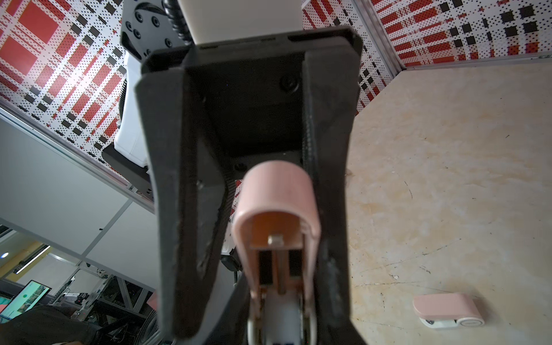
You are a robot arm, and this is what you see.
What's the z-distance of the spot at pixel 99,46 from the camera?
577 millimetres

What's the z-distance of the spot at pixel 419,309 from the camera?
242 millimetres

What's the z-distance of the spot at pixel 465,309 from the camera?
226 millimetres

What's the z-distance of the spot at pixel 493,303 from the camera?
235 millimetres

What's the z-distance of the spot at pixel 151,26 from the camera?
147 millimetres

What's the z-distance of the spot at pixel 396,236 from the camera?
362 millimetres

